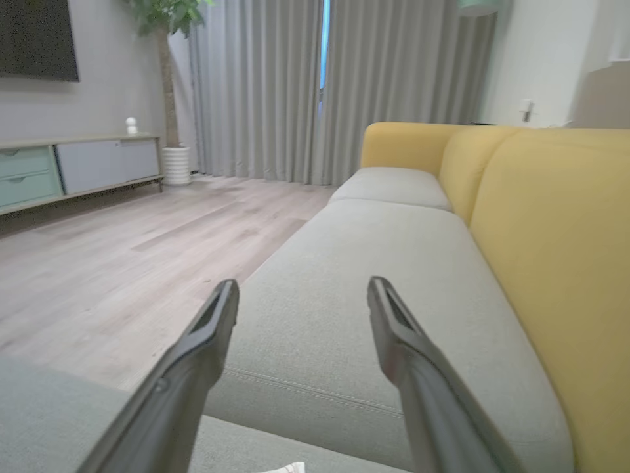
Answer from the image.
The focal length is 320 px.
> Using depth, how far is the point at (341, 164) from the point at (21, 337)?
Approx. 298 cm
> What distance is the low cabinet from the camera at? Not visible? Then just say 'missing'.
Approx. 168 cm
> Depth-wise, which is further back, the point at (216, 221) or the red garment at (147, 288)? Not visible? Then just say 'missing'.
missing
> Do you see a sofa anywhere? Return a boolean.
True
